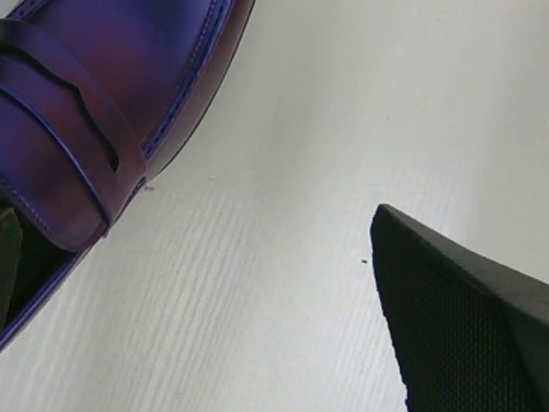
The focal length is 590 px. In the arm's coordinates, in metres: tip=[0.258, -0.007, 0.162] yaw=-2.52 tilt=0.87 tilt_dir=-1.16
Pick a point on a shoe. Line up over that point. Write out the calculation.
Shoe: at (83, 89)
Where the gripper would land: (137, 183)
Offset right in the image ≈ -0.022 m
Offset up in the image ≈ 0.037 m
Image right, in the arm's axes = (cos(yaw), sin(yaw)) = (cos(-2.52), sin(-2.52)) = (-0.813, -0.582)
Image up, in the arm's axes = (-sin(yaw), cos(yaw)) = (0.582, -0.813)
Move = offset right × image right + offset up × image up = -0.022 × (-0.813, -0.582) + 0.037 × (0.582, -0.813) = (0.039, -0.017) m
Target = tip + move = (0.258, -0.007) + (0.039, -0.017) = (0.297, -0.024) m
Length of the move = √(0.039² + (-0.017)²) = 0.043 m
Lined up before moving (within 0.02 m)? 0.043 ≥ 0.02, so no
